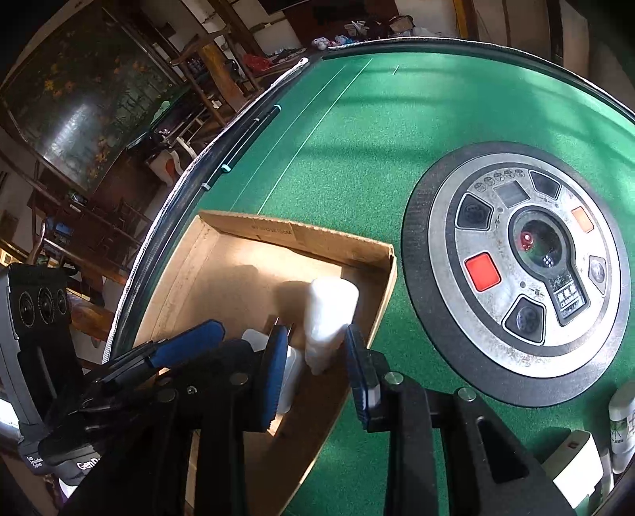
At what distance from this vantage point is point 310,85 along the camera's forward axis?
352 millimetres

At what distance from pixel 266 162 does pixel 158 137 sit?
4.814 ft

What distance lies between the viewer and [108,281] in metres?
2.013

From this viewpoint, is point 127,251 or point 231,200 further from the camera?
point 127,251

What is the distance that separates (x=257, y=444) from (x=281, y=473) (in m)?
0.029

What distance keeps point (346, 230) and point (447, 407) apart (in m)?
0.154

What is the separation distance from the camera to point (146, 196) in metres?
2.248

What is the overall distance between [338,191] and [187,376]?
0.190 metres

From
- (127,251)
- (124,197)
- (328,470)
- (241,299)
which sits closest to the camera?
(328,470)

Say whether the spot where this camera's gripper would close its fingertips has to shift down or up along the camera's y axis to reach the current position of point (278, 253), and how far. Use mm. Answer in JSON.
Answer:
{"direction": "up", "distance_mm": 48}

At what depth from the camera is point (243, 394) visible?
0.071 metres

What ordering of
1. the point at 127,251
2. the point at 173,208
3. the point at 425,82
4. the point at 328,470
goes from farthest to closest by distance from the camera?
the point at 127,251
the point at 173,208
the point at 425,82
the point at 328,470

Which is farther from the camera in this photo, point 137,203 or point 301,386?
point 137,203

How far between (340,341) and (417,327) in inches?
2.07

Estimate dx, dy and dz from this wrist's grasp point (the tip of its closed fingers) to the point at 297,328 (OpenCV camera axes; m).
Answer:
(-0.015, 0.008, 0.046)

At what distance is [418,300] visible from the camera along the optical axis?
152 millimetres

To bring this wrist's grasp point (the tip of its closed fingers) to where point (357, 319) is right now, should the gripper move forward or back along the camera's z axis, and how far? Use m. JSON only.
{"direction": "forward", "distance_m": 0.030}

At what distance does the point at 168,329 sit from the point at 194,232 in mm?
109

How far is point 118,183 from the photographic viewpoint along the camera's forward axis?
191.4 centimetres

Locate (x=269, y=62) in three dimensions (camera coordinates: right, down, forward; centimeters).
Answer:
(-50.5, -222.5, 190.9)

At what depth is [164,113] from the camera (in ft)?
3.740

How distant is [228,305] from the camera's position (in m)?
0.209

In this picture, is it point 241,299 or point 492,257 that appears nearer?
point 492,257

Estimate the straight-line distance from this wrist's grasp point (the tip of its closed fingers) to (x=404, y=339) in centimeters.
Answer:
5.9

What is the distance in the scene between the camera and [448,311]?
0.460ft

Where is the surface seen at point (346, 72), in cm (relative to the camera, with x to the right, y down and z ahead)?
(5.4, -34.9, 33.2)

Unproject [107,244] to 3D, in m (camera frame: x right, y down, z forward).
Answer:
(-1.954, -0.215, 1.654)
